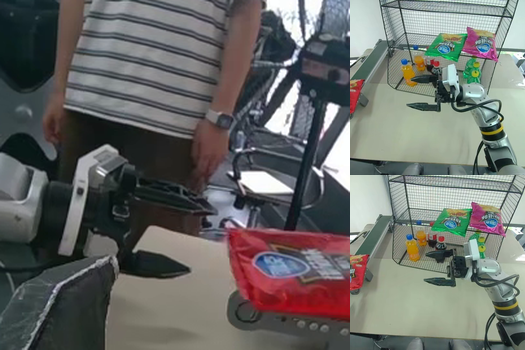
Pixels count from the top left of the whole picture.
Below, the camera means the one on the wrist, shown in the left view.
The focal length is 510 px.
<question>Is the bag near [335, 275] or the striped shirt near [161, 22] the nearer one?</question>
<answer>bag</answer>
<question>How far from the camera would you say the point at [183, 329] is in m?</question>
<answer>0.477</answer>
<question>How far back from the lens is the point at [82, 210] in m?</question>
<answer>0.394</answer>
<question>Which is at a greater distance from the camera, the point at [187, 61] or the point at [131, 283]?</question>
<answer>point at [187, 61]</answer>
